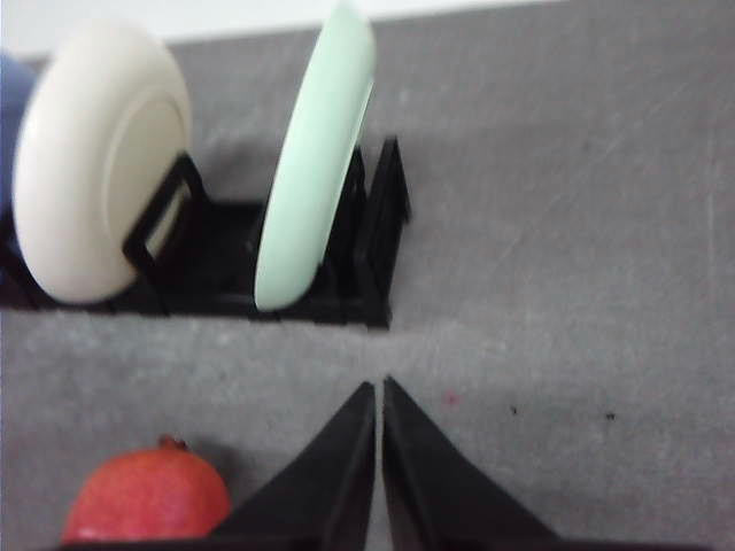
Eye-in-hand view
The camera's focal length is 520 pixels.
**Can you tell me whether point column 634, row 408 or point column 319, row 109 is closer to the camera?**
point column 319, row 109

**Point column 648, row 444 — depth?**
~11.2 inches

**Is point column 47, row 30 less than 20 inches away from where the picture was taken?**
no

